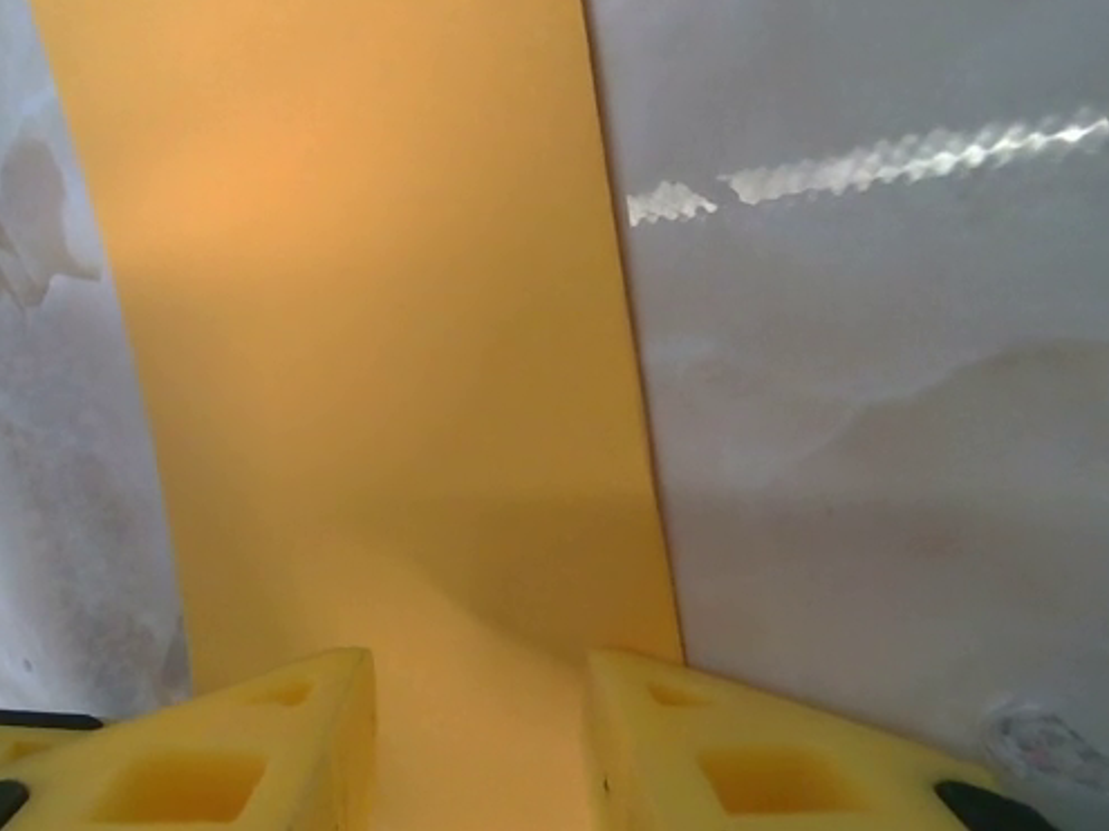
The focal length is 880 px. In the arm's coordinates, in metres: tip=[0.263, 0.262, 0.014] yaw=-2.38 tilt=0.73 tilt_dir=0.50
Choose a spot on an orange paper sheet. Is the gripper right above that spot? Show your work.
Orange paper sheet: pixel (312, 16)
Spot straight below the gripper: (520, 664)
Gap right in the picture ≈ -0.026 m
Gap up in the picture ≈ 0.069 m
Picture right, in the arm's axes = (cos(yaw), sin(yaw)) = (cos(-2.38), sin(-2.38)) = (-0.724, -0.690)
Picture up, in the arm's axes = (-sin(yaw), cos(yaw)) = (0.690, -0.724)
Move = gap right · picture right + gap up · picture up = -0.026 · (-0.724, -0.690) + 0.069 · (0.690, -0.724) = (0.066, -0.032) m
New position = tip + move = (0.263, 0.262) + (0.066, -0.032) = (0.329, 0.230) m
Distance to move = √(0.066² + (-0.032)²) = 0.073 m
Lined up (within 0.02 m)? 0.073 ≥ 0.02, so no
